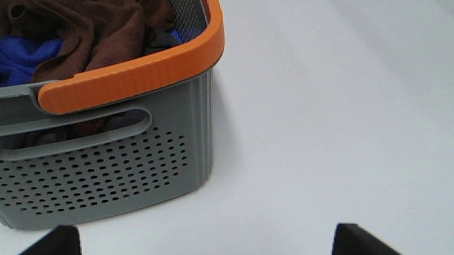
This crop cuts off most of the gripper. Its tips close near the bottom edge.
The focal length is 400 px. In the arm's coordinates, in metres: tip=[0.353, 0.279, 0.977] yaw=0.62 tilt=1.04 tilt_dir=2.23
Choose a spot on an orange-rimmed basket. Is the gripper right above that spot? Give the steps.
Orange-rimmed basket: pixel (130, 72)
Going straight down, the gripper lands: below the picture
Offset right in the picture ~ -0.053 m
Offset up in the picture ~ 0.157 m
Picture right, in the arm's axes = (cos(yaw), sin(yaw)) = (cos(0.62), sin(0.62)) = (0.814, 0.581)
Picture up, in the arm's axes = (-sin(yaw), cos(yaw)) = (-0.581, 0.814)
Move = offset right * picture right + offset up * picture up = -0.053 * (0.814, 0.581) + 0.157 * (-0.581, 0.814) = (-0.134, 0.097) m
New position = tip + move = (0.353, 0.279) + (-0.134, 0.097) = (0.219, 0.376) m
Length of the move = sqrt((-0.134)**2 + 0.097**2) = 0.165 m
Lined up (within 0.02 m)? 0.165 >= 0.02, so no
